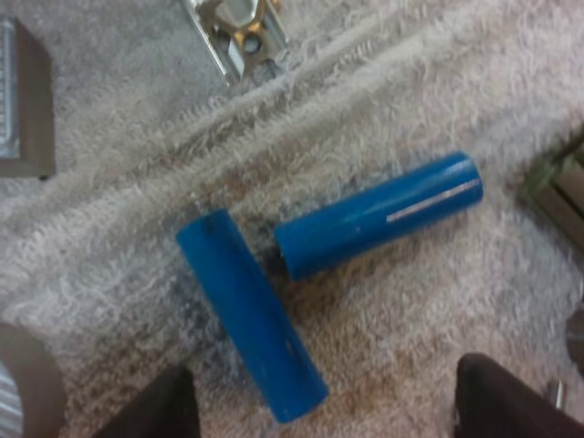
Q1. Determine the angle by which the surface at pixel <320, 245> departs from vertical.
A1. 82 degrees

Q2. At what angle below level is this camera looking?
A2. 84 degrees

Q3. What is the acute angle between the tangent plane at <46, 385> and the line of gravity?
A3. 1 degree

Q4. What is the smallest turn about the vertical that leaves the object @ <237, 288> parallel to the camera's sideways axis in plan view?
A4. 60 degrees

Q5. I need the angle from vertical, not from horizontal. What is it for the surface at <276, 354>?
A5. 86 degrees

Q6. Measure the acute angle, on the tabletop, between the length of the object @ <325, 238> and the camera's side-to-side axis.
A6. 23 degrees

